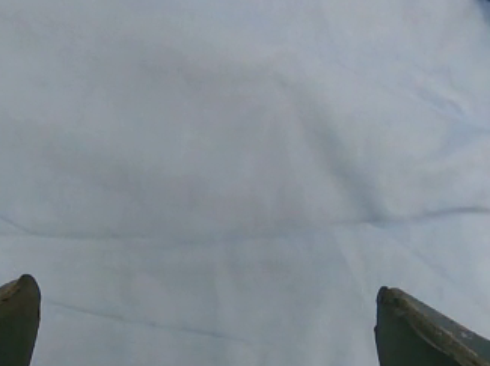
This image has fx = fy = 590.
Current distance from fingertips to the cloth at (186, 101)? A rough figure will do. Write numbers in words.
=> Eight inches.
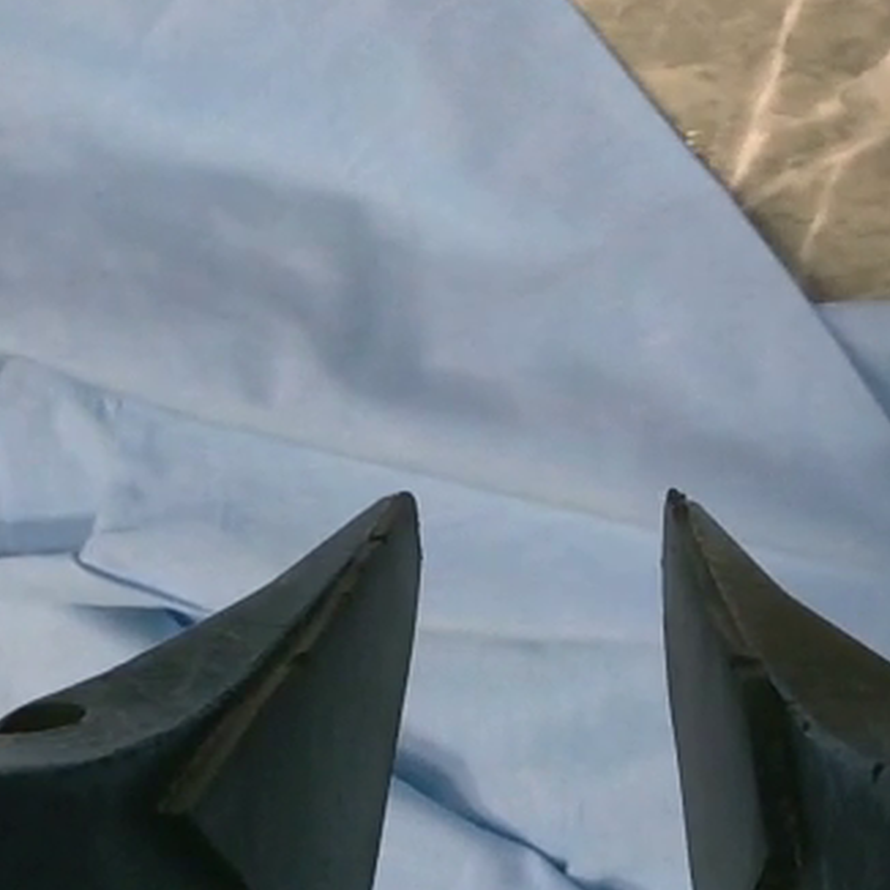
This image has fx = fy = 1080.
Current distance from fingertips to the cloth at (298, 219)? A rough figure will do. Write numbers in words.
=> Six inches.
